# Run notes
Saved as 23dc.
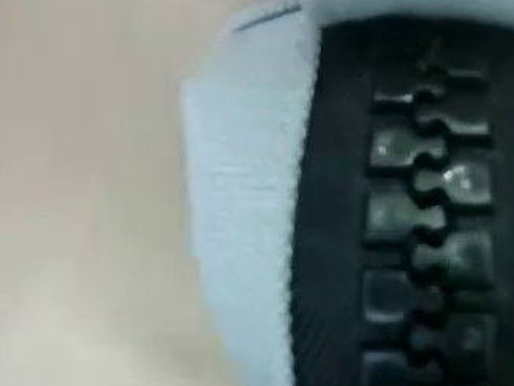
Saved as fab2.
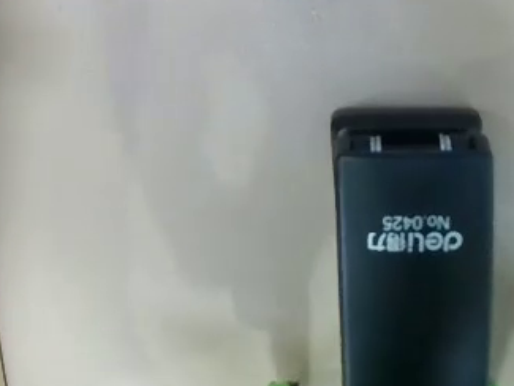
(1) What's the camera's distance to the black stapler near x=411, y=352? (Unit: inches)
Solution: The depth is 3.7 inches.
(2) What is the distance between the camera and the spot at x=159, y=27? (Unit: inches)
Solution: I'd estimate 5.1 inches.
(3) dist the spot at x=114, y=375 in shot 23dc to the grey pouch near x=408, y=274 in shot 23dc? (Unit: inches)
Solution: Best guess: 5.9 inches.
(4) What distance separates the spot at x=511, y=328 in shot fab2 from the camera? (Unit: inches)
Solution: That's 5.4 inches.
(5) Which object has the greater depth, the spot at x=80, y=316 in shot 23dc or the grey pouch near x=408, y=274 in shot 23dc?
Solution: It would be the spot at x=80, y=316 in shot 23dc.
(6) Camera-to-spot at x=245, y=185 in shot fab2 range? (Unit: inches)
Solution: The depth is 5.4 inches.
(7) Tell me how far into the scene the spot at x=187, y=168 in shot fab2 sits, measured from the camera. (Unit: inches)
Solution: About 5.5 inches.
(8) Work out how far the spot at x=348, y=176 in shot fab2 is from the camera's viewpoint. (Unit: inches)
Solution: About 3.6 inches from the camera.
